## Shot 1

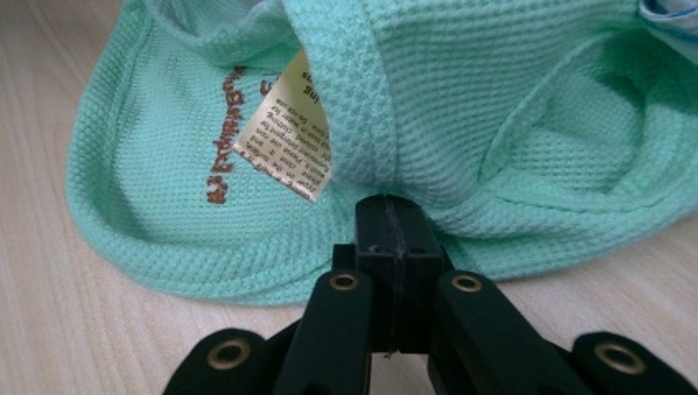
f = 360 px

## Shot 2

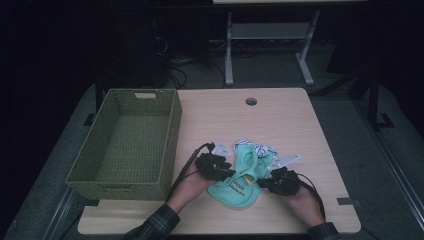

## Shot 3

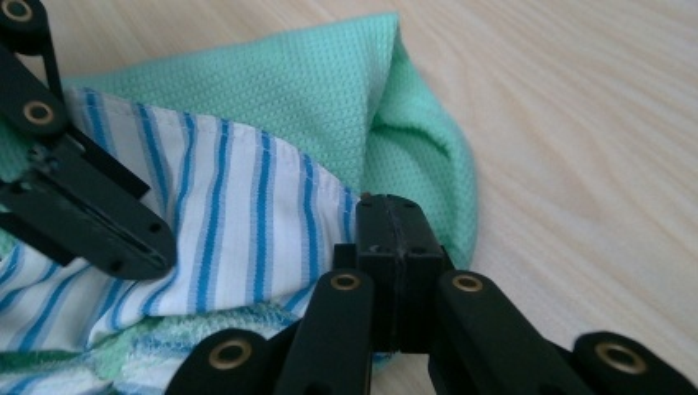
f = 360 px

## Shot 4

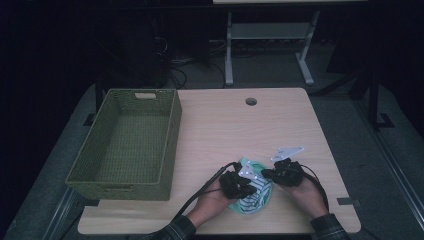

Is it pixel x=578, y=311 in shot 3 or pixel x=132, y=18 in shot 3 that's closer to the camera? pixel x=578, y=311 in shot 3
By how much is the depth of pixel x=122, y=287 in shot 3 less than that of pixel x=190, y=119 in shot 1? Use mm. 34
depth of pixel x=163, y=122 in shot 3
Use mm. 122
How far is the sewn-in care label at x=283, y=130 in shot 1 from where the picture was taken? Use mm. 109
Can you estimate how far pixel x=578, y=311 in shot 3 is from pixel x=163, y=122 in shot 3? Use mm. 153
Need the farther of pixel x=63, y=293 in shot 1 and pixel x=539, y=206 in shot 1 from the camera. pixel x=63, y=293 in shot 1
